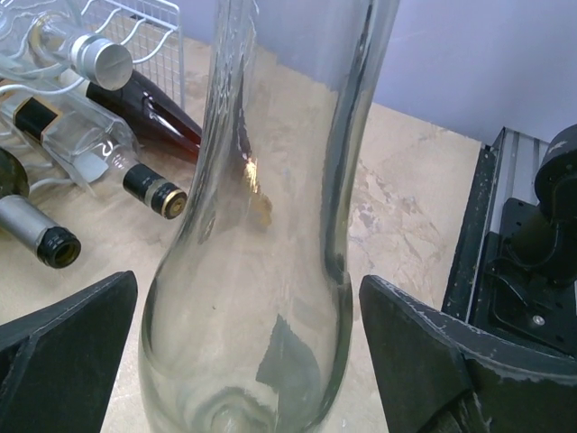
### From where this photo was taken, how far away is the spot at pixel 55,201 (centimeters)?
about 36.9cm

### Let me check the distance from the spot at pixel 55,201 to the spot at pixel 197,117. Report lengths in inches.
about 8.7in

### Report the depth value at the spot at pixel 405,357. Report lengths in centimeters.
about 10.4cm

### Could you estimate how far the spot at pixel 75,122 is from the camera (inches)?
about 13.4in

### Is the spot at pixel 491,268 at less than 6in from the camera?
no

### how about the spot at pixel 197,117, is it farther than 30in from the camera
no

